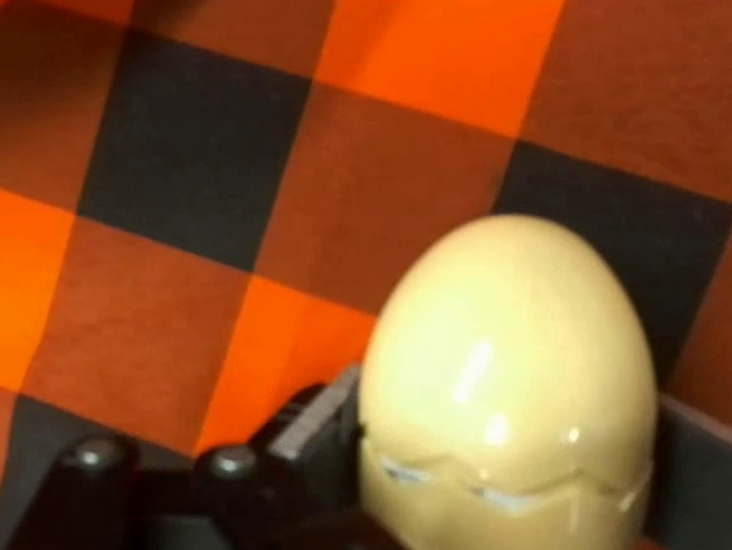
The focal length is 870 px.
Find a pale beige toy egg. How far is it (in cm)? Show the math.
Pixel: (508, 346)
Edges: (357, 409), (657, 409)
Size in pixels = 657 − 357 = 300 px
Physical size ≈ 4.8 cm
Depth = focal length × physical size ÷ size in pixels = 870 × 4.8 ÷ 300 = 13.9 cm
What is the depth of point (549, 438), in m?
0.130
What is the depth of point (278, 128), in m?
0.183
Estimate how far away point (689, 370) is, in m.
0.169
